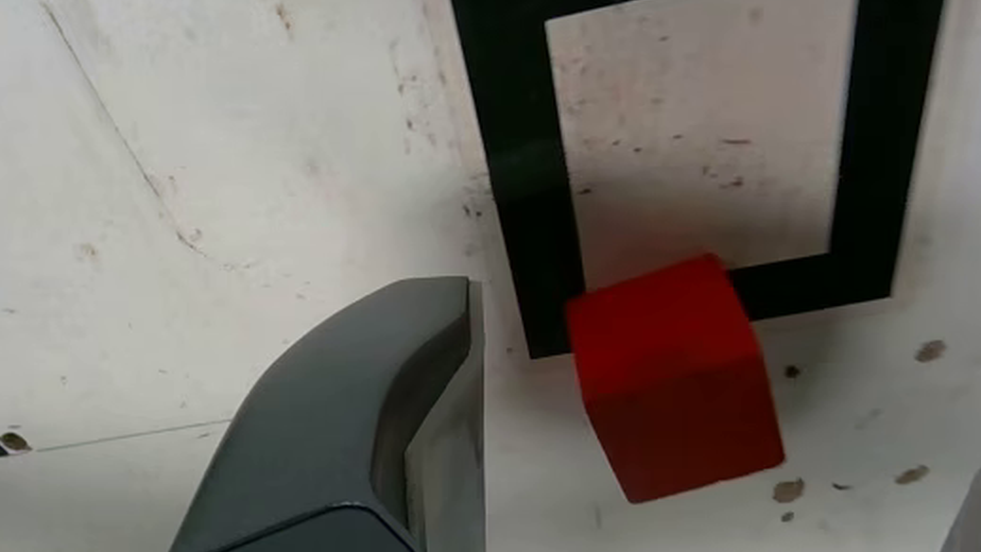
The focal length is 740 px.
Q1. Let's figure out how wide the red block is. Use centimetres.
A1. 3.9 centimetres wide.

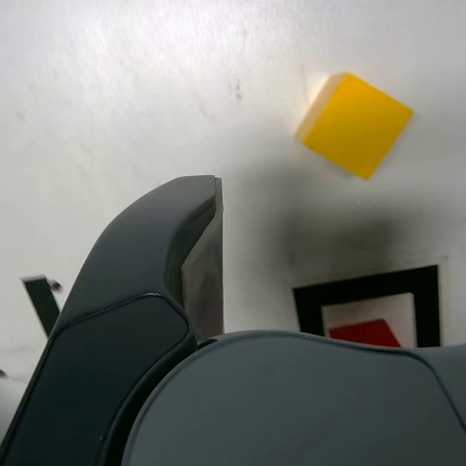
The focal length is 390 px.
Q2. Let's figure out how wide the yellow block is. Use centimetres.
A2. 4.8 centimetres wide.

